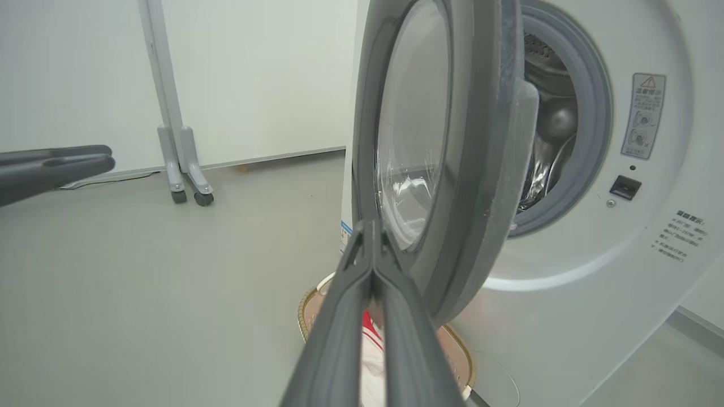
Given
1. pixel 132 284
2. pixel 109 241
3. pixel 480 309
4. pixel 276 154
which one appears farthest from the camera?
pixel 276 154

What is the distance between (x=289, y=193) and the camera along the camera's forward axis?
1254mm

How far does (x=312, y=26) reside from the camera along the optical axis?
44.54 inches

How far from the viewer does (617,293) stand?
30.4 cm

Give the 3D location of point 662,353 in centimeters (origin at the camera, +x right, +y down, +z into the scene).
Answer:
(72.8, 30.7, 61.8)

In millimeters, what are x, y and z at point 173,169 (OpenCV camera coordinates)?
(-725, -218, 1053)

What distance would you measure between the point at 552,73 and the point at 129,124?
1.260 meters

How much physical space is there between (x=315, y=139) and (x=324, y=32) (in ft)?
1.495

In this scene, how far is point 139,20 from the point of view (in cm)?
86.3

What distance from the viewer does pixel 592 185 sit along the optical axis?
0.313m

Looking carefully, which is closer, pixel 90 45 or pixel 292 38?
pixel 90 45

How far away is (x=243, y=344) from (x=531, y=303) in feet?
1.862

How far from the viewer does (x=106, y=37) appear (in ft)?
2.725

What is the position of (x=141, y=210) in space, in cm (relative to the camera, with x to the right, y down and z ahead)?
(-84.0, -6.0, 103.5)

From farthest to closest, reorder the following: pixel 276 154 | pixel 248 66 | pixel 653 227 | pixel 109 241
1. pixel 276 154
2. pixel 248 66
3. pixel 109 241
4. pixel 653 227

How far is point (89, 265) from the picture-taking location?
0.763 metres

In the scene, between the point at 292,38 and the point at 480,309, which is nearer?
the point at 480,309

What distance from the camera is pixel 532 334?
40.2 centimetres

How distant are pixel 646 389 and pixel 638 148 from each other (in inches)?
23.57

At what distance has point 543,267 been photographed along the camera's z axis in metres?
0.379

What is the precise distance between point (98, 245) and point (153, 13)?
771 mm

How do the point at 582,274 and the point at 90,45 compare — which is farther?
the point at 90,45

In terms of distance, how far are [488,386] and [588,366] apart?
198 millimetres
